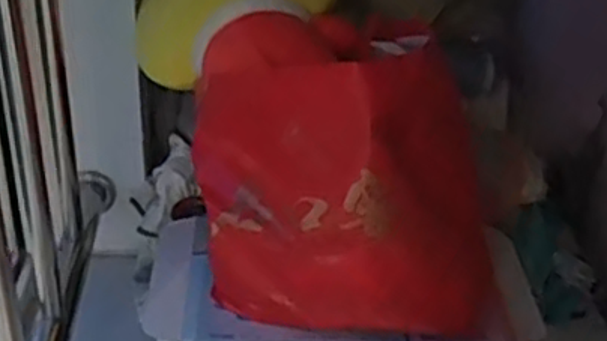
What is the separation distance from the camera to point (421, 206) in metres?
0.728

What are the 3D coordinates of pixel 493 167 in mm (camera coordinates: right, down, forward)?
(245, -4, 1070)

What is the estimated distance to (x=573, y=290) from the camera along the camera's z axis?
40.02 inches

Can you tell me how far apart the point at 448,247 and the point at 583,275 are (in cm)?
34.2

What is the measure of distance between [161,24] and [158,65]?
51 millimetres

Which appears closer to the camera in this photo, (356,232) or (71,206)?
(356,232)

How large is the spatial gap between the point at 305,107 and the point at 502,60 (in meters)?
0.407

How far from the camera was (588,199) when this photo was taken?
108.1 centimetres

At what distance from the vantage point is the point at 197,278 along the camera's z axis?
885 mm

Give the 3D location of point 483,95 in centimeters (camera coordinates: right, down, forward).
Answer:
(23.0, -9.6, 106.5)

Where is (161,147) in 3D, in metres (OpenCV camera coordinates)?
(-0.185, -0.029, 1.104)

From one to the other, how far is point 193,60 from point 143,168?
0.223 m

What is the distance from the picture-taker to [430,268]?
74.8cm

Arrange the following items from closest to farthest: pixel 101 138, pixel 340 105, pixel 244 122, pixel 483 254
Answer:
pixel 340 105, pixel 244 122, pixel 483 254, pixel 101 138

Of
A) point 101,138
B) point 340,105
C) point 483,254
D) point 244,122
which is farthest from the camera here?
point 101,138

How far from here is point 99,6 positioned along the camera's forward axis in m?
0.983

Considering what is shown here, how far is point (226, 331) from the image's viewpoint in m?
0.812

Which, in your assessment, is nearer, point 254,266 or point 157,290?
point 254,266

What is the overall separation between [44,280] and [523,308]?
1.630 feet

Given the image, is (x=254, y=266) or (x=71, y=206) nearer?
(x=254, y=266)

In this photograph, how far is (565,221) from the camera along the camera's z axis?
109.9cm

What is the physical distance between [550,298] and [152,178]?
0.518 meters

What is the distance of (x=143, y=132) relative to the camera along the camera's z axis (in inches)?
41.67
